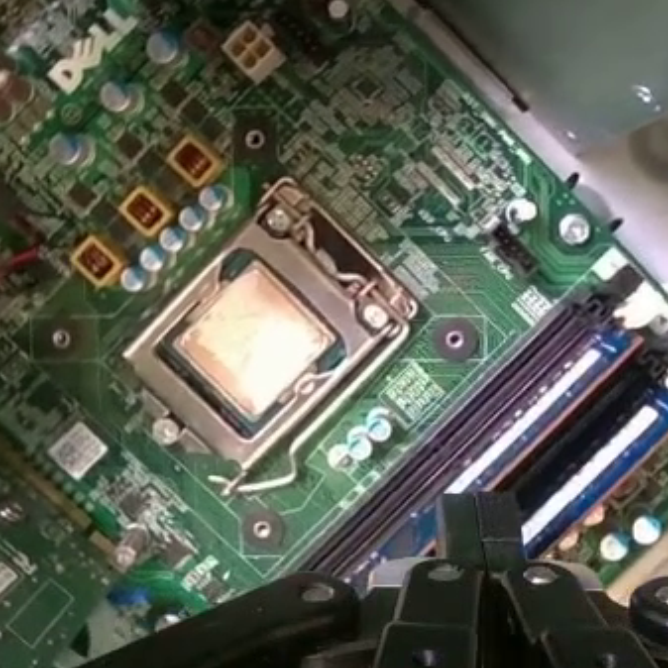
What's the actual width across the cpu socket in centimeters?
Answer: 6.7
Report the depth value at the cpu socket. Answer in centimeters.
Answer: 20.6
